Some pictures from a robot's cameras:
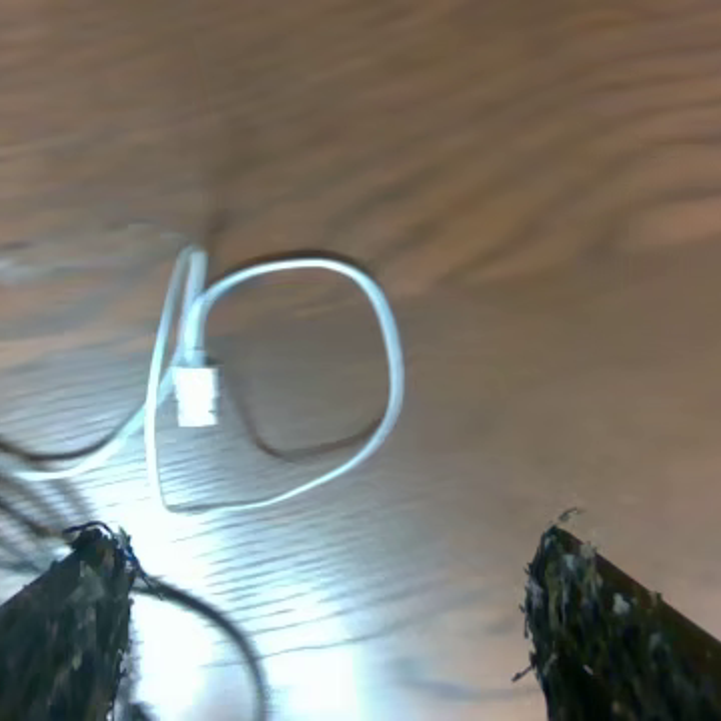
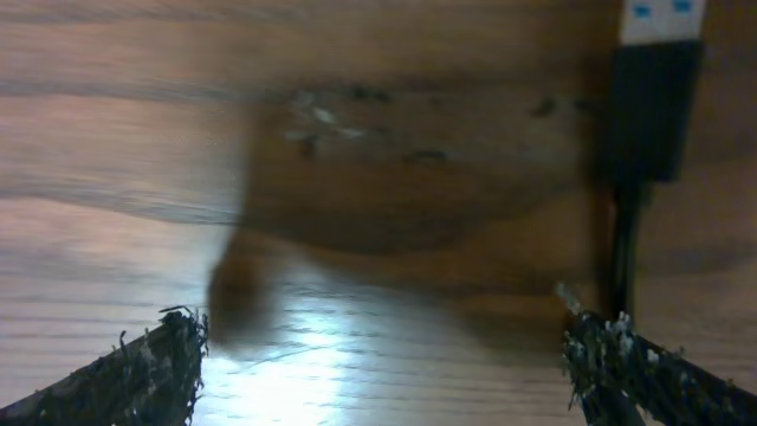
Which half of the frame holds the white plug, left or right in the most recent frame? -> Right.
